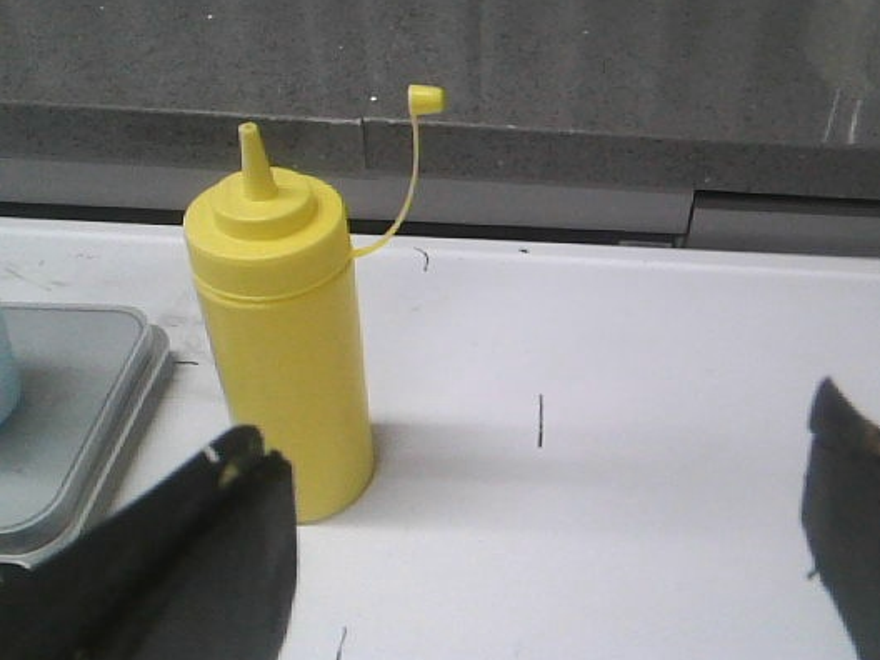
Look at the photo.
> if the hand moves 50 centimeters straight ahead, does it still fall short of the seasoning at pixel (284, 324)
No
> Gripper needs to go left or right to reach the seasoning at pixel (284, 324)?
Pretty sure it's left.
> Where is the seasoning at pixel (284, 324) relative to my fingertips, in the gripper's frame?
Go 9.8 centimeters left, 6.6 centimeters down and 19.0 centimeters forward.
